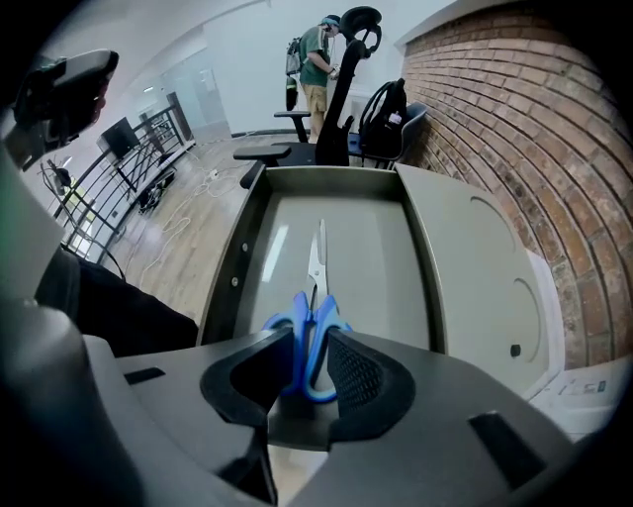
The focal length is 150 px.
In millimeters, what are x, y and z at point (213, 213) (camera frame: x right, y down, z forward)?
(-945, -398, 1231)

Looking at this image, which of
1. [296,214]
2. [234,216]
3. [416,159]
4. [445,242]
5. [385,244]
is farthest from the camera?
[234,216]

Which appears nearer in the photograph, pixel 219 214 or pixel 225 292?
pixel 225 292

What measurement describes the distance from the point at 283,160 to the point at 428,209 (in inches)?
35.11

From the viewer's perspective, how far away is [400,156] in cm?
83.2

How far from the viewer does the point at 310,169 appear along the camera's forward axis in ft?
0.504

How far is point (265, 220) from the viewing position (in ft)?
0.532

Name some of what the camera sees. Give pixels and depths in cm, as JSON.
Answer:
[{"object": "scissors", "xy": [315, 298], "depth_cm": 12.9}, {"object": "open grey box", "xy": [242, 239], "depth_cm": 12.9}]

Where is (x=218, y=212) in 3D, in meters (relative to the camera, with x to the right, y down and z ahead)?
(-0.890, -0.404, 1.233)

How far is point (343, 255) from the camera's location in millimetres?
139

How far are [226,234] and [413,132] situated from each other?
5.013 feet

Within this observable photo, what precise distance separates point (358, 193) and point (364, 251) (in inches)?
3.03

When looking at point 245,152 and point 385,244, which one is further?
point 245,152

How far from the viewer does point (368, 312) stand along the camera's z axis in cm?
11.5

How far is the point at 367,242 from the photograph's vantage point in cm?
14.4

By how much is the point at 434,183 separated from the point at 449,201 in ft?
0.088

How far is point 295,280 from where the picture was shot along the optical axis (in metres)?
0.131

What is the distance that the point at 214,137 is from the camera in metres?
2.123
